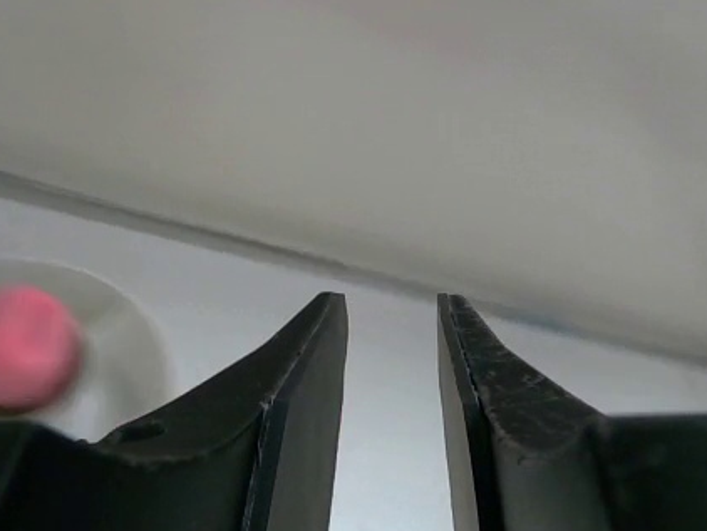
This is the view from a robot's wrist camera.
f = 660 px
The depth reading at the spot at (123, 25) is 426 millimetres.
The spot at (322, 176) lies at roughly 535 millimetres from the camera.
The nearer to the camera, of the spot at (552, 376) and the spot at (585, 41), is the spot at (585, 41).
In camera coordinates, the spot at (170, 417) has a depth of 82 millimetres.
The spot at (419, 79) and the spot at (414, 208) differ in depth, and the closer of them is the spot at (419, 79).
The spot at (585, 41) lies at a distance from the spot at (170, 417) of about 423 millimetres.
